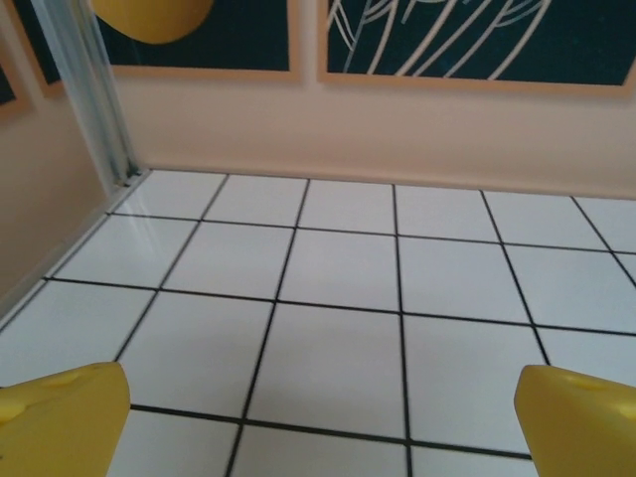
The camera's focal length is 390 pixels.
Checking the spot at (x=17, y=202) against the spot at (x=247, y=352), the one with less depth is the spot at (x=247, y=352).
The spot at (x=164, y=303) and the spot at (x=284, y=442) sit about 15.1 cm from each other.
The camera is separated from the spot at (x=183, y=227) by 39.6 cm.
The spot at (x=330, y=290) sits 32.6 cm from the camera.
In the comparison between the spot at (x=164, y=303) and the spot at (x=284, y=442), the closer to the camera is the spot at (x=284, y=442).
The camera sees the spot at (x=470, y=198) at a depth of 43.7 cm.
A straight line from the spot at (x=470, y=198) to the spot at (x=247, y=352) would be 30.0 cm long.
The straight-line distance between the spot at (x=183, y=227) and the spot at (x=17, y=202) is 16.0 cm.
